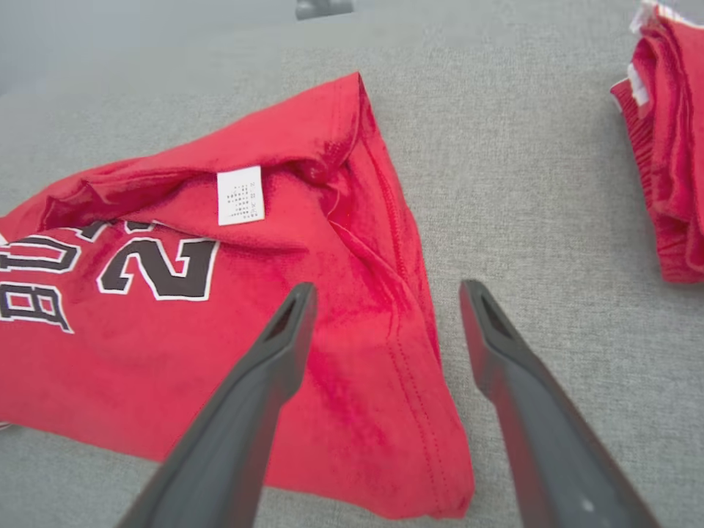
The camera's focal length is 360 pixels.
**Question:** What distance separates the surface at (184, 249) from the camera?
**Answer:** ~9.1 inches

**Question:** What depth would a depth sensor at the camera report for the surface at (328, 296)?
**Answer:** ~6.9 inches

**Question:** For the surface at (485, 416) and the surface at (185, 192), whose distance to the camera is larger?
**Answer:** the surface at (185, 192)

**Question:** Is the surface at (395, 485) more distant from the camera than 11 inches? Write 1 for yes and 0 for no.
**Answer:** 0

**Question:** What's the depth of the surface at (425, 299) in this frame?
**Answer:** ~7.0 inches

**Question:** distance camera the surface at (206, 297)
**Answer:** ~8.3 inches

